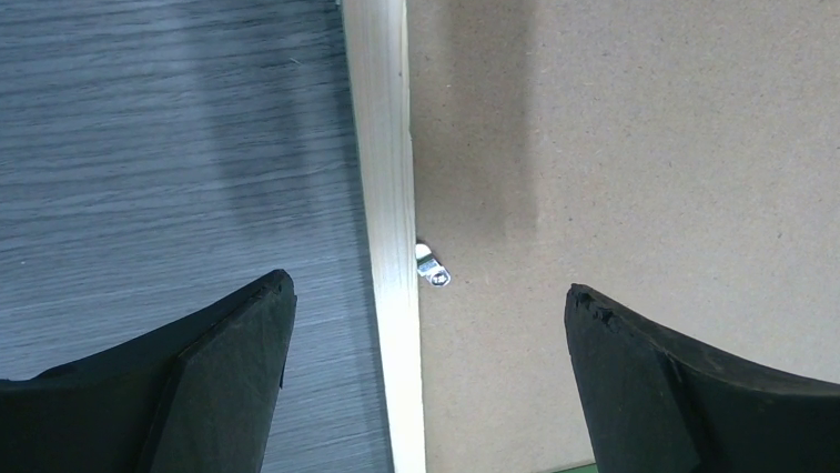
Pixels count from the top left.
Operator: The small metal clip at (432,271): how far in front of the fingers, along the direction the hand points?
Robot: 1.0 in
